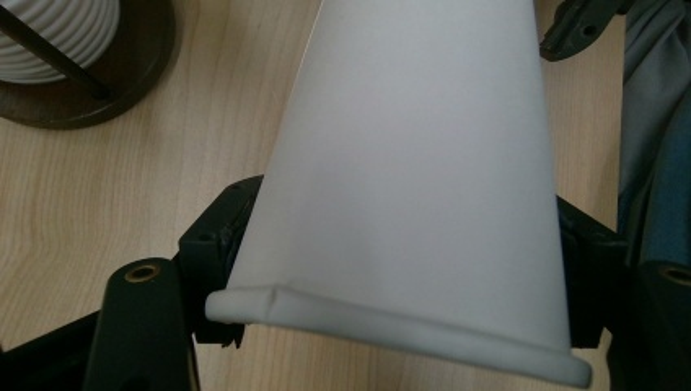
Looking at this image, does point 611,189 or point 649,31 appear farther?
point 649,31

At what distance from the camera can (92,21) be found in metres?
0.152

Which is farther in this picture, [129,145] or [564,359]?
[129,145]

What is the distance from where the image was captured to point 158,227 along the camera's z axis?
0.172 meters

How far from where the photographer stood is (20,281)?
16.2cm

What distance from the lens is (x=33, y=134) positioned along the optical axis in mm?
170

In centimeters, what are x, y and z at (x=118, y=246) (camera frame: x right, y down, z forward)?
(-10.8, 2.5, 16.8)

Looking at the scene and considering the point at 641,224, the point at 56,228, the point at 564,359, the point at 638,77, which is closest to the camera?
the point at 564,359

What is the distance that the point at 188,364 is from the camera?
4.3 cm

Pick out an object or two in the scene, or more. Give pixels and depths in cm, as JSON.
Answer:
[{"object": "cup", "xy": [416, 178], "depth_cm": 5.4}]

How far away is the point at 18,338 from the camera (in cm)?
15.9

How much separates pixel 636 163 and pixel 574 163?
0.125 ft

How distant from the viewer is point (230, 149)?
0.593 ft

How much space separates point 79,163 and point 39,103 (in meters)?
0.031

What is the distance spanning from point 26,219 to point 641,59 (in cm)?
35.9

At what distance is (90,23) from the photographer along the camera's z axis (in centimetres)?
15.1

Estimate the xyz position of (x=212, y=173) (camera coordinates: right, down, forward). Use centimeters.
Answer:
(-6.6, -1.1, 17.8)

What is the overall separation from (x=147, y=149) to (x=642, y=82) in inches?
11.35
